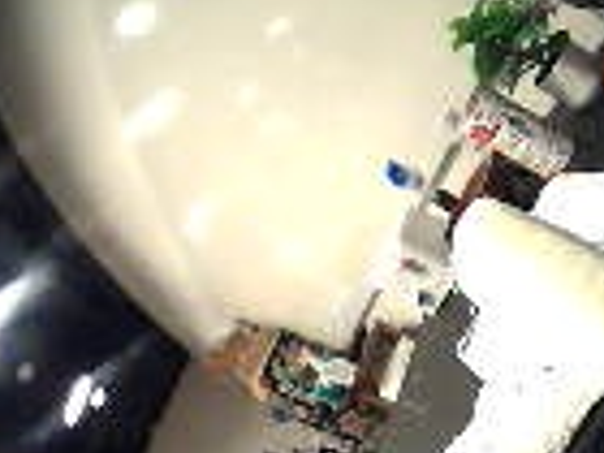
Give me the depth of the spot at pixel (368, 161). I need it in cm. about 102cm
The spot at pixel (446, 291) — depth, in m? about 0.70m
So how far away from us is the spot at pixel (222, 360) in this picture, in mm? about 2487mm
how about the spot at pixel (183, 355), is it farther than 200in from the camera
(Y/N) Y
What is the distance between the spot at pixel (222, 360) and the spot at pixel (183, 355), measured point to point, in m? about 4.53m
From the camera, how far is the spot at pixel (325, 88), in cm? about 90cm
